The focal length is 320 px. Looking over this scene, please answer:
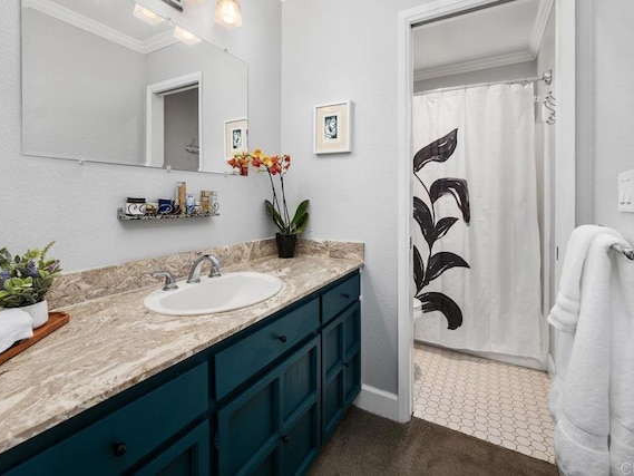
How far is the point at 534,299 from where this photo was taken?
227cm

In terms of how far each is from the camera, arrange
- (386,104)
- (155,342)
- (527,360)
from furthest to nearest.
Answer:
(527,360)
(386,104)
(155,342)

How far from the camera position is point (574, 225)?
1347 mm

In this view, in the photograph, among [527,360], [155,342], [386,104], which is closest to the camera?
[155,342]

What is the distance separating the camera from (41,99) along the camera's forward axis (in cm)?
103

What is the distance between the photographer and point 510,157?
2.32 m

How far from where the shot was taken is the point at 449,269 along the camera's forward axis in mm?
2515

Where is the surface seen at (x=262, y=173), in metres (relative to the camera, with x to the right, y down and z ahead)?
(-0.32, -0.39, 1.94)

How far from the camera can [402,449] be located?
154 cm

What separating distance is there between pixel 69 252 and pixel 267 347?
73cm

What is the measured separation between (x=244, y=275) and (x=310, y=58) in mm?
1363

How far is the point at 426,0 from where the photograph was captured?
1.61 m

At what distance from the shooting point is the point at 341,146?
1.82 m

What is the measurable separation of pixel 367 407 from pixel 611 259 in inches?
55.3

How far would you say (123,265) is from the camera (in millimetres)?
1230

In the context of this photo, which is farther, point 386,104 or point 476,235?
point 476,235

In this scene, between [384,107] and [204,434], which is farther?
[384,107]

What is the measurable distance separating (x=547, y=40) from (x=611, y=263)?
203 cm

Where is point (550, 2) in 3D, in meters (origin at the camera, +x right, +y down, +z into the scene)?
(1.38, -1.38, 1.88)

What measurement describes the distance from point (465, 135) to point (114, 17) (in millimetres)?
2224

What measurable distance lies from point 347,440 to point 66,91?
1843 mm

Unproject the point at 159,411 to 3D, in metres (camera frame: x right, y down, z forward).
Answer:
(-0.34, 0.38, 0.71)

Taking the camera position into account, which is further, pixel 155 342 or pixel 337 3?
pixel 337 3
